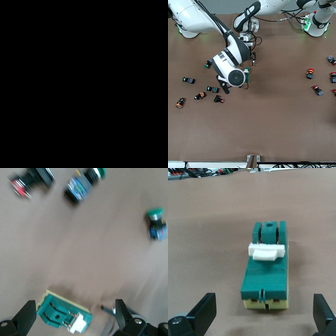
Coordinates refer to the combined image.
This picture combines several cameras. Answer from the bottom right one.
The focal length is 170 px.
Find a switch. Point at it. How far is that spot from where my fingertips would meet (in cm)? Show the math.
Where the fingertips would meet: at (264, 303), depth ≈ 16.4 cm
Switch: at (265, 263), depth ≈ 18.2 cm
Forward = object depth − fingertip depth = 18.2 − 16.4 = 1.8 cm
Right of the fingertips ≈ 0.0 cm
Down from the fingertips ≈ -3.6 cm
Total distance = √(forward² + right² + down²) = √(1.8² + 0.0² + (-3.6)²) = 4.0 cm
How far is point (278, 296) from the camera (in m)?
0.155
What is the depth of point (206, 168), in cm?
84.2
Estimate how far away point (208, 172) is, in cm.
79.9
